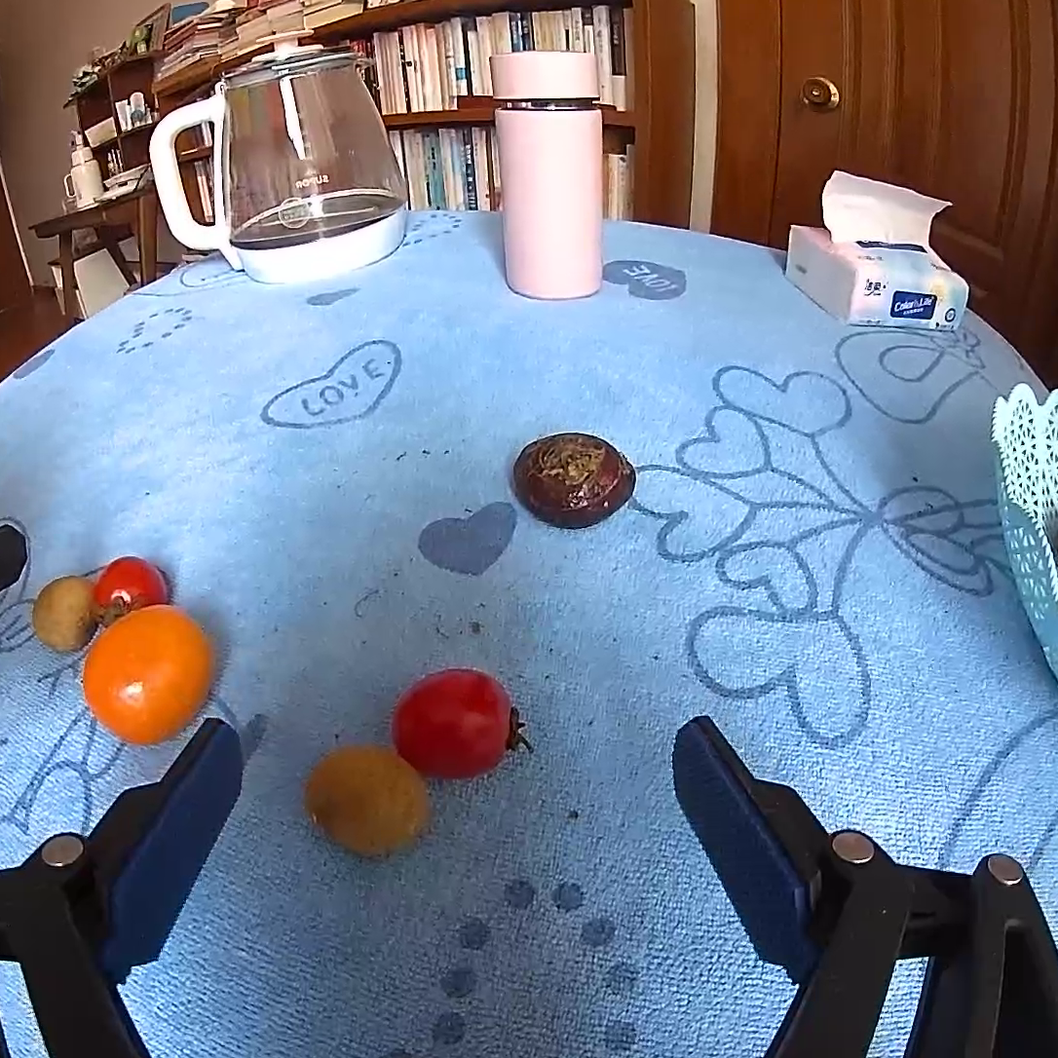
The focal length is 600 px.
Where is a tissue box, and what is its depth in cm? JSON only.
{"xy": [894, 283], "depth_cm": 29.2}
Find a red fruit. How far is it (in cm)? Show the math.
Pixel: (456, 724)
Endpoints: (393, 745), (512, 705)
Apparent size = sqrt((512 - 393)^2 + (745 - 705)^2) = 126 px
Actual size: about 3.0 cm
Depth = focal length * actual size / apparent size = 600 * 3.0 / 126 = 14.3 cm
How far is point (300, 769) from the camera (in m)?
0.148
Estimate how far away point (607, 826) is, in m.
0.131
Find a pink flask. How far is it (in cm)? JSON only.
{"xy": [547, 94], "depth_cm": 25.2}
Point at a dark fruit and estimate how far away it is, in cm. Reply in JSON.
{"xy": [569, 477], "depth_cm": 19.5}
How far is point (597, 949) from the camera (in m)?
0.110
